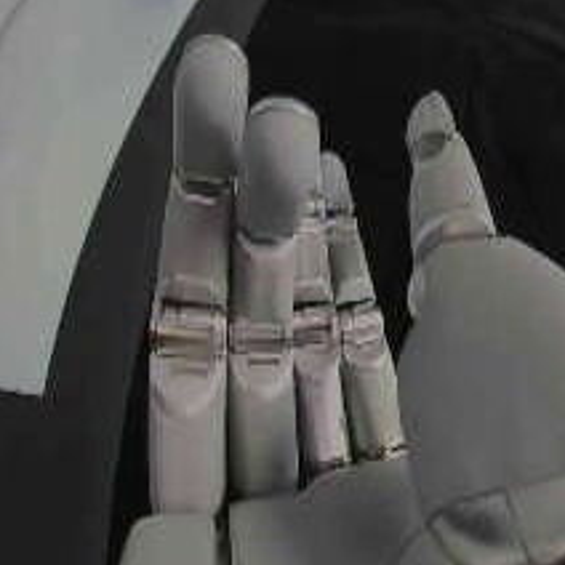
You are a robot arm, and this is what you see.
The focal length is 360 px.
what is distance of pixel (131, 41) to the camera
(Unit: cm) 20.5 centimeters.
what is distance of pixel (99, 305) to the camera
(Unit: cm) 25.5 centimeters.
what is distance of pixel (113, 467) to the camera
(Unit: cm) 29.4 centimeters.
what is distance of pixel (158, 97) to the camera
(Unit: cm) 25.4 centimeters.
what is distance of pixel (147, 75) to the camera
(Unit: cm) 23.2 centimeters.
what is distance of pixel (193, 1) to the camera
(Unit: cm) 24.8 centimeters.
